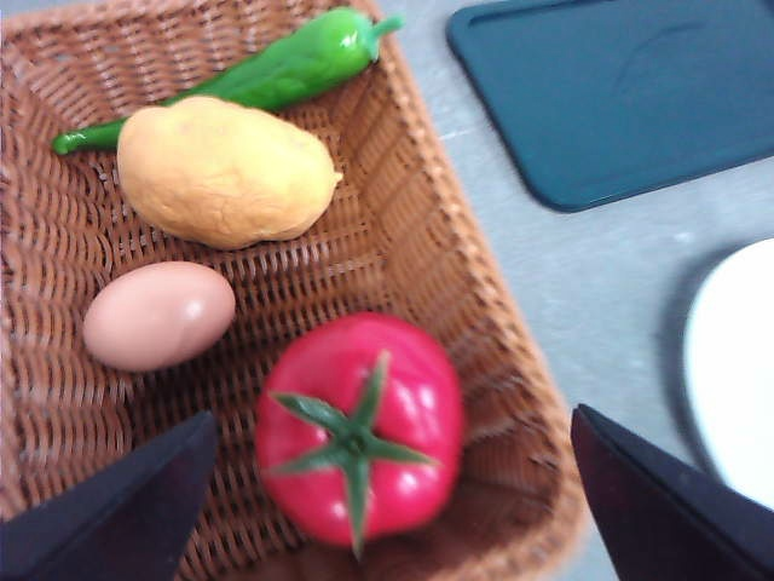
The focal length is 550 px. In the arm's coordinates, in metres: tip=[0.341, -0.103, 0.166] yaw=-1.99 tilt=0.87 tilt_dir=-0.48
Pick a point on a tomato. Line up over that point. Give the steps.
Tomato: at (359, 427)
Spot straight below the gripper: (387, 478)
Error right in the image ≈ -0.010 m
Error up in the image ≈ 0.014 m
Image right, in the arm's axes = (cos(yaw), sin(yaw)) = (cos(-1.99), sin(-1.99)) = (-0.407, -0.913)
Image up, in the arm's axes = (-sin(yaw), cos(yaw)) = (0.913, -0.407)
Move = error right × image right + error up × image up = -0.010 × (-0.407, -0.913) + 0.014 × (0.913, -0.407) = (0.017, 0.003) m
New position = tip + move = (0.341, -0.103) + (0.017, 0.003) = (0.358, -0.100) m
Distance to move = √(0.017² + 0.003²) = 0.017 m
Lined up to begin with (within 0.02 m)? 0.017 < 0.02, so yes
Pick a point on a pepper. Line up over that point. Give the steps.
Pepper: at (266, 74)
Spot straight below the gripper: (387, 478)
Error right in the image ≈ -0.060 m
Error up in the image ≈ 0.194 m
Image right, in the arm's axes = (cos(yaw), sin(yaw)) = (cos(-1.99), sin(-1.99)) = (-0.407, -0.913)
Image up, in the arm's axes = (-sin(yaw), cos(yaw)) = (0.913, -0.407)
Move = error right × image right + error up × image up = -0.060 × (-0.407, -0.913) + 0.194 × (0.913, -0.407) = (0.202, -0.024) m
New position = tip + move = (0.341, -0.103) + (0.202, -0.024) = (0.543, -0.127) m
Distance to move = √(0.202² + (-0.024)²) = 0.203 m
Lined up to begin with (within 0.02 m)? 0.203 ≥ 0.02, so no
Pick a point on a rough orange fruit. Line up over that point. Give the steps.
Rough orange fruit: at (226, 172)
Spot straight below the gripper: (387, 478)
Error right in the image ≈ -0.068 m
Error up in the image ≈ 0.123 m
Image right, in the arm's axes = (cos(yaw), sin(yaw)) = (cos(-1.99), sin(-1.99)) = (-0.407, -0.913)
Image up, in the arm's axes = (-sin(yaw), cos(yaw)) = (0.913, -0.407)
Move = error right × image right + error up × image up = -0.068 × (-0.407, -0.913) + 0.123 × (0.913, -0.407) = (0.140, 0.012) m
New position = tip + move = (0.341, -0.103) + (0.140, 0.012) = (0.481, -0.091) m
Distance to move = √(0.140² + 0.012²) = 0.141 m
Lined up to begin with (within 0.02 m)? 0.141 ≥ 0.02, so no
